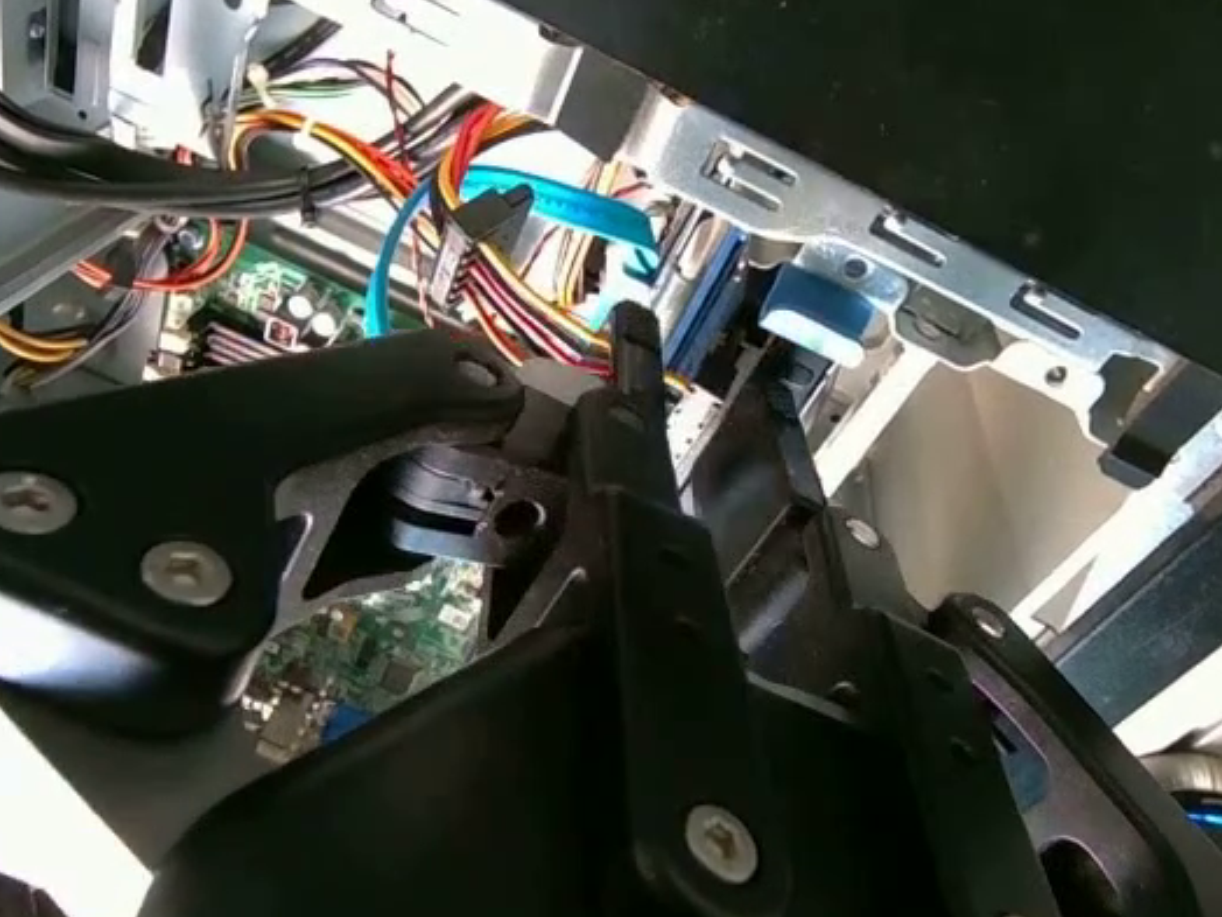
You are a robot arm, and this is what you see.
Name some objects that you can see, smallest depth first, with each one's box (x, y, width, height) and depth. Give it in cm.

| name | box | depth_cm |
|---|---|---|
| silver metal bracket | [618, 89, 560, 354] | 14.3 |
| blue flat cable | [364, 166, 294, 172] | 19.4 |
| green circuit board | [196, 245, 168, 86] | 32.3 |
| green circuit board | [252, 560, 231, 154] | 42.9 |

